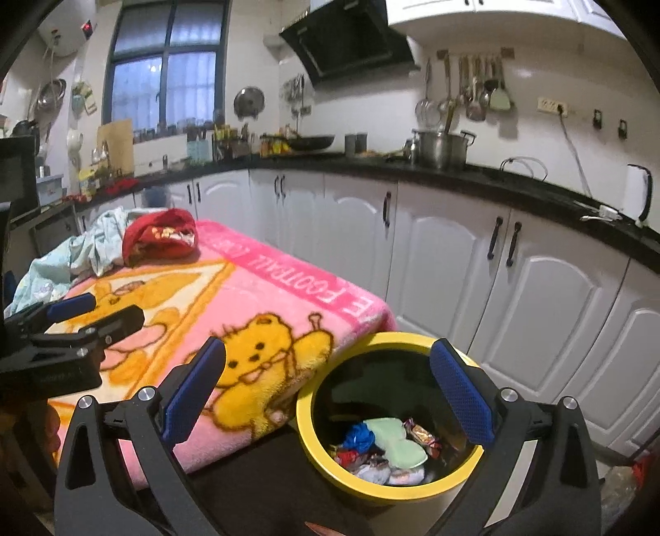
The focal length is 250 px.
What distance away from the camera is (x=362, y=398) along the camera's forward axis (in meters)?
0.449

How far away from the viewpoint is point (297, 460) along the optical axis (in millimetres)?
224

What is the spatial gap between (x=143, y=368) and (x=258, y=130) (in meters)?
2.314

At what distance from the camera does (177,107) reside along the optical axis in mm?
1605

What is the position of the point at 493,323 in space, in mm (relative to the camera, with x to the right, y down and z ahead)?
(515, 163, 655)

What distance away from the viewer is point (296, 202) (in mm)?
1306

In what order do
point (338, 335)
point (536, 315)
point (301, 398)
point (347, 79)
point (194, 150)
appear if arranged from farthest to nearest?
point (194, 150)
point (347, 79)
point (536, 315)
point (338, 335)
point (301, 398)

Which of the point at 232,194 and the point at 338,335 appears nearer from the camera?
the point at 338,335

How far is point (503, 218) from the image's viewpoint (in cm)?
55.2

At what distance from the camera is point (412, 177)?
0.733 meters

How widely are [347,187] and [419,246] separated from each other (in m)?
0.384

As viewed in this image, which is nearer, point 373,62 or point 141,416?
point 141,416

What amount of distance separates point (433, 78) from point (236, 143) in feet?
5.361

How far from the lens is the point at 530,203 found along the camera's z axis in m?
0.467

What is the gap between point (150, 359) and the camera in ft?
0.871

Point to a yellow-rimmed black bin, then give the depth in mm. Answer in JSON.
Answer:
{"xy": [307, 429], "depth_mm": 249}

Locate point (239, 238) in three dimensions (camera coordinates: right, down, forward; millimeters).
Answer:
(-250, -92, 682)

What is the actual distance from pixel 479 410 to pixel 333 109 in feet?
6.425
